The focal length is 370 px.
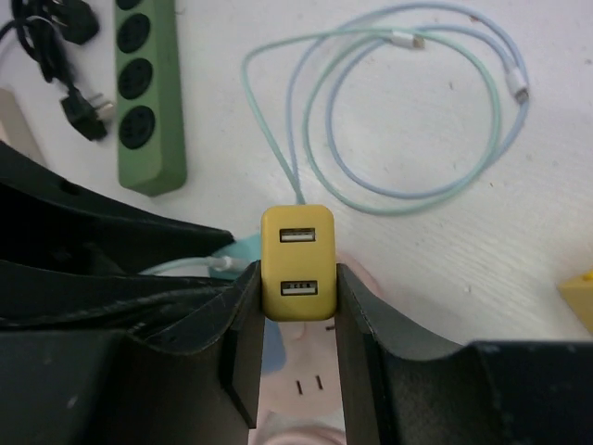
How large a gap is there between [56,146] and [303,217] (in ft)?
1.168

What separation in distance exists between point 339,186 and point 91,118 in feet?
0.768

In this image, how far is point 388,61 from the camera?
0.249 m

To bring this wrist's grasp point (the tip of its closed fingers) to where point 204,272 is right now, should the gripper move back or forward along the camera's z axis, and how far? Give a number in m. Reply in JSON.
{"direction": "forward", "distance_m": 0.039}

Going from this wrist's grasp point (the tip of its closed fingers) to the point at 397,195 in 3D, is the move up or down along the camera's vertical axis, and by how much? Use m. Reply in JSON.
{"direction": "up", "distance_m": 0.039}

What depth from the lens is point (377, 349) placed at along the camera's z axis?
0.219ft

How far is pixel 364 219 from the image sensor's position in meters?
0.238

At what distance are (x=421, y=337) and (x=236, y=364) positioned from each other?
0.043 meters

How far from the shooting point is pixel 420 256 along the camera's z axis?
0.729 ft

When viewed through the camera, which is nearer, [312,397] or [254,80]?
[312,397]

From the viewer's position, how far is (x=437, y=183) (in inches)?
8.85

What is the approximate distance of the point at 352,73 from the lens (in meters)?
0.258

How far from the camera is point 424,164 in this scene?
230 mm

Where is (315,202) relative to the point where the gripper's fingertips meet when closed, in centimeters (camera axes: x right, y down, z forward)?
(0.9, -3.6, 10.4)

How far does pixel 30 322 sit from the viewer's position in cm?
10.8

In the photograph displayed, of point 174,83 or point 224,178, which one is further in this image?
point 174,83

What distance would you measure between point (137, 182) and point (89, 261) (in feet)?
0.422

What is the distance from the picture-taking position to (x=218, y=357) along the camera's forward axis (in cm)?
7.0

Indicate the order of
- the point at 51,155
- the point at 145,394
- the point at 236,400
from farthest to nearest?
the point at 51,155
the point at 236,400
the point at 145,394

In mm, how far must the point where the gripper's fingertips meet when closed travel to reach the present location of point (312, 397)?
94

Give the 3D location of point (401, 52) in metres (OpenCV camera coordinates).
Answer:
(0.067, -0.120, 0.247)

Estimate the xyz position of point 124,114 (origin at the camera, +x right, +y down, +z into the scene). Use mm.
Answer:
(-145, -92, 293)

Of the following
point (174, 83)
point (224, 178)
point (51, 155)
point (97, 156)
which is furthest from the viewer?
point (51, 155)

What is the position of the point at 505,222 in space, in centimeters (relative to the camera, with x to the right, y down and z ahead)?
(11.6, -0.3, 20.8)

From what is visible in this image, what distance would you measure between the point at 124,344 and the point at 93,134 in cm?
35.0

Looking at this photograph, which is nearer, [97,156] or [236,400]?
[236,400]

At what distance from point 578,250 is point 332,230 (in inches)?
6.04
